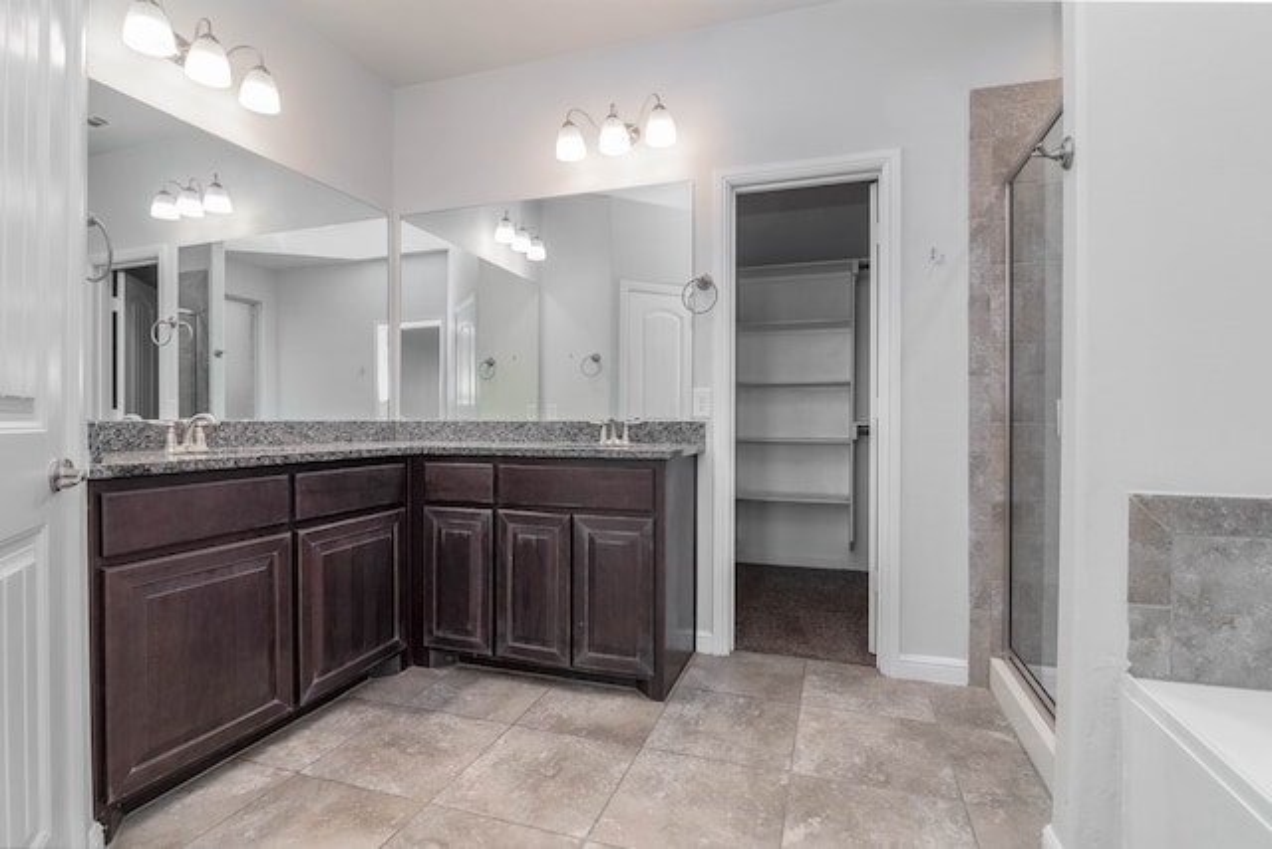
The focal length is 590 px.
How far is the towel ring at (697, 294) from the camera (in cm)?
257.6
